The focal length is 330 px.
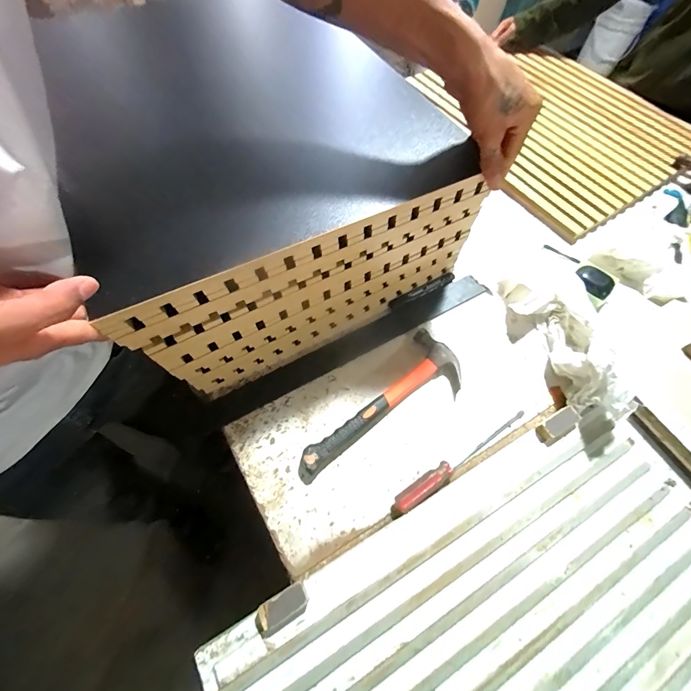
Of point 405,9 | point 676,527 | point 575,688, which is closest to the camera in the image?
point 405,9

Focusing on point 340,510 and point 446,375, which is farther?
point 446,375

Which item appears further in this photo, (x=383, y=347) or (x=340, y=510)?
(x=383, y=347)

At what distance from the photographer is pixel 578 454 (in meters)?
0.428

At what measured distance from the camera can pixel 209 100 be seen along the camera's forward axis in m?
0.374

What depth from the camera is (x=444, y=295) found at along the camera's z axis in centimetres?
55.3

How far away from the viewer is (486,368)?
19.81 inches

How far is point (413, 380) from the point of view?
0.469m

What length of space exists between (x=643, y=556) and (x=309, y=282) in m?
0.504

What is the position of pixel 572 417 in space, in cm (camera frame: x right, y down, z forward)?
(30.4, 9.7, 43.7)

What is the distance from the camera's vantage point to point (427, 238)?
0.432m

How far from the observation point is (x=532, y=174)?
670mm

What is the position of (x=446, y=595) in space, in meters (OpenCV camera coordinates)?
(0.109, 0.270, 0.352)

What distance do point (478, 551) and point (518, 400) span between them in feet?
0.696

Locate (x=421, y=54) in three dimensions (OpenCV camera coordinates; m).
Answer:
(0.071, -0.273, 0.305)

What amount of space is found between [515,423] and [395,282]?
26.6cm

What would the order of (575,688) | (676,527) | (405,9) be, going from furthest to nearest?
(676,527), (575,688), (405,9)

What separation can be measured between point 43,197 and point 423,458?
0.461 metres

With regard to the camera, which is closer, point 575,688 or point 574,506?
point 575,688

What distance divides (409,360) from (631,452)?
1.021ft

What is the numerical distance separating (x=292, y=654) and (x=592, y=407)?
479 millimetres

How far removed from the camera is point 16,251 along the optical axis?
25.1 centimetres

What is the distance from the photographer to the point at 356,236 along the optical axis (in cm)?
34.7
